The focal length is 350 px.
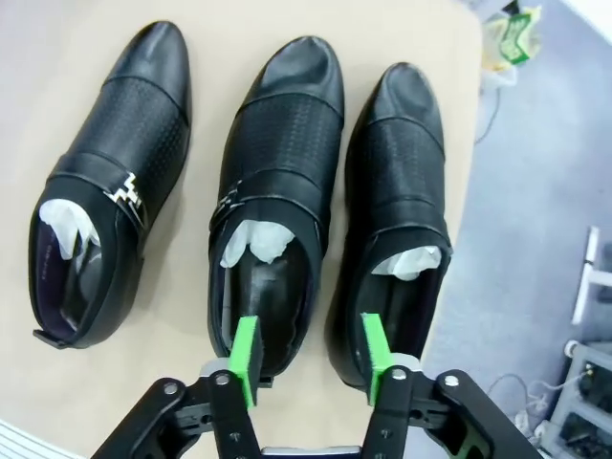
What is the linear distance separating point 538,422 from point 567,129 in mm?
1603

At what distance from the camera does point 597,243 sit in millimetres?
1424

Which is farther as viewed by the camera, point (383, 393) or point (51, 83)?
point (51, 83)

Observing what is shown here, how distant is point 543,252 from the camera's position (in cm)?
137.0

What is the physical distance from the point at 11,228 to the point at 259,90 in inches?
11.02

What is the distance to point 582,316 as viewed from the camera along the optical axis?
4.705 feet

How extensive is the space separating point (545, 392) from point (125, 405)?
1.997m

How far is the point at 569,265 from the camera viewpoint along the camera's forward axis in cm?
140.1

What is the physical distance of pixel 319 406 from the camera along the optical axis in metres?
0.314

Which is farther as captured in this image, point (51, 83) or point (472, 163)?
point (472, 163)

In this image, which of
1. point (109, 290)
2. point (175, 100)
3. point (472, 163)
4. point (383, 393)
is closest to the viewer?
point (383, 393)

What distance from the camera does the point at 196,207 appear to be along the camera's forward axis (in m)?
0.285

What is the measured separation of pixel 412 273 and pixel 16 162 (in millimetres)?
384

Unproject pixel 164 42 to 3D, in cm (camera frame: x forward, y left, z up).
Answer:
(24.0, 11.6, 16.0)

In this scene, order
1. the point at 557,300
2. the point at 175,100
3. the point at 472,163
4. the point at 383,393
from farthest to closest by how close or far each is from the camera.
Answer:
the point at 557,300 > the point at 472,163 > the point at 175,100 > the point at 383,393

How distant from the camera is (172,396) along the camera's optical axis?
89 millimetres

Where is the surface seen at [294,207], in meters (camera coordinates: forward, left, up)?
(0.207, 0.007, 0.018)

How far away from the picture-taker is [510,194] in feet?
4.334

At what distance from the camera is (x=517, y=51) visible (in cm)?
117.4

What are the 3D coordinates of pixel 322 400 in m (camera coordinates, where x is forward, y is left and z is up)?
(0.314, -0.016, -0.159)

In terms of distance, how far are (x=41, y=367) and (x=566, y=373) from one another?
7.178 ft

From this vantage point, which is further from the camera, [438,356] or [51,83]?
[438,356]

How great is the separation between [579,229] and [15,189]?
2.046 m
